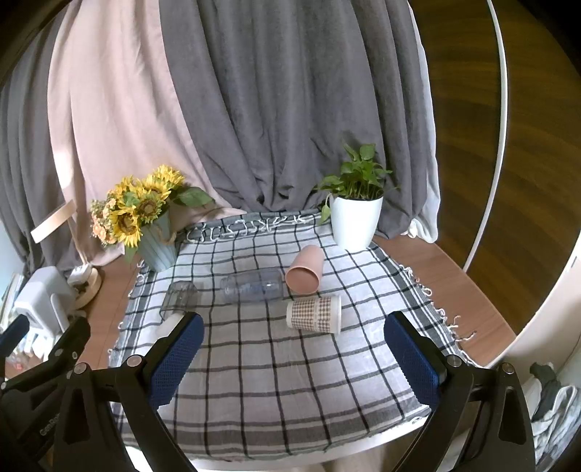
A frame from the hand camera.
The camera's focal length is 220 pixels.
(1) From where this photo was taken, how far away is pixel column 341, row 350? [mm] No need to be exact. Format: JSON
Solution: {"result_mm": 353}
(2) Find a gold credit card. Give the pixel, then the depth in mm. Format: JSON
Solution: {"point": null, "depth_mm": null}
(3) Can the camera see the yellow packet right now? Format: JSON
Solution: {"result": false}
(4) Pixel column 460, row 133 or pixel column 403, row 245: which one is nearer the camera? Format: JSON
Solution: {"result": "pixel column 460, row 133"}
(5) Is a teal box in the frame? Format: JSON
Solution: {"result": false}
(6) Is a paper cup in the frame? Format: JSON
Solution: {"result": true}
